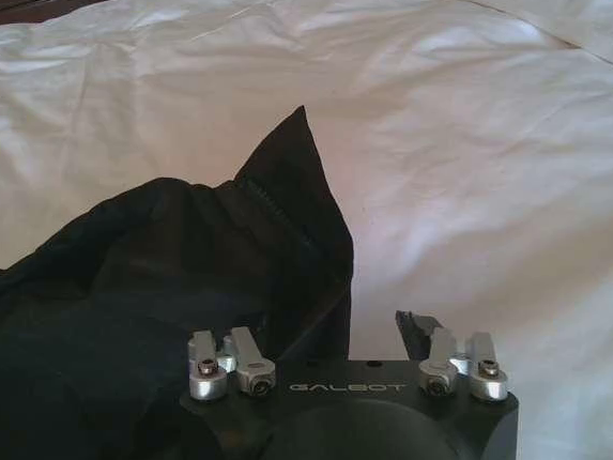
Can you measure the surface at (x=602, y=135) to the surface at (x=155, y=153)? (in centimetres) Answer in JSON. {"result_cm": 44.8}
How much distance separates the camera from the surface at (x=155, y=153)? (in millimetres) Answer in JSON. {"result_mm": 481}
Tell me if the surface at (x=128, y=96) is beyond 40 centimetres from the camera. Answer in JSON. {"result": true}
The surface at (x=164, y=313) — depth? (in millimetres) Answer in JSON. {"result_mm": 219}
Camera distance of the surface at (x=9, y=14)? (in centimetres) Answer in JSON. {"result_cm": 219.9}
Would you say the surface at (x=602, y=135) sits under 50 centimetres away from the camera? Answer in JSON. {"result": true}
